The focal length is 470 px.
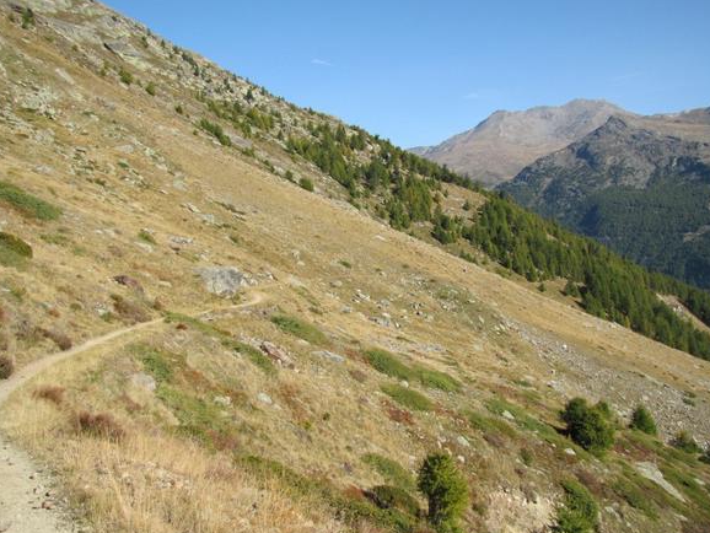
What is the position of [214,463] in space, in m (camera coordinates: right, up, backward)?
(-4.09, -5.75, -13.80)

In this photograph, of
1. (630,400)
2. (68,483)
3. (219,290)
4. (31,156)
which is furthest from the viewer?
(630,400)

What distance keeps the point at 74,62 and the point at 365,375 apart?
8077cm

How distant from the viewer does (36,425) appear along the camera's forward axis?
13.5 metres

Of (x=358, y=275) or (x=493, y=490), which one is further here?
(x=358, y=275)

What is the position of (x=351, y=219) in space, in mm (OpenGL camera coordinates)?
(-456, 7960, -79920)

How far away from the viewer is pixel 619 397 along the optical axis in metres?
54.4

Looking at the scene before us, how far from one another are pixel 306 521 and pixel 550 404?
37.1 metres

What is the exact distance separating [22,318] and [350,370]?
17.7m

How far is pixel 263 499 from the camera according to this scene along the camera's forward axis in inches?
447

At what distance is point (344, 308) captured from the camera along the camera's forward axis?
154 ft

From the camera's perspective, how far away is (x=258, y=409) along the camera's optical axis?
22380 mm

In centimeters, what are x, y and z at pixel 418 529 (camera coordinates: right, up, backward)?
(172, -713, -1261)

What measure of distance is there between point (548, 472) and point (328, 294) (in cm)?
2740

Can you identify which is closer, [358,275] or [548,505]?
[548,505]

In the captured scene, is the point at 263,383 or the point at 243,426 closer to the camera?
the point at 243,426

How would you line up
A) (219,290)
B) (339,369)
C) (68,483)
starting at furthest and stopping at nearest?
(219,290) > (339,369) > (68,483)

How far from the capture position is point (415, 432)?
1059 inches

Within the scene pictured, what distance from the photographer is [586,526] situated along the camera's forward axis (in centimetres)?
1802

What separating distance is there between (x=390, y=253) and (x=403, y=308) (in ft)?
52.8

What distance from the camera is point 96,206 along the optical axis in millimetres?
40538

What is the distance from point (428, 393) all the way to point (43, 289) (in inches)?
928

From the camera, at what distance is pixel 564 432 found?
35.7 metres
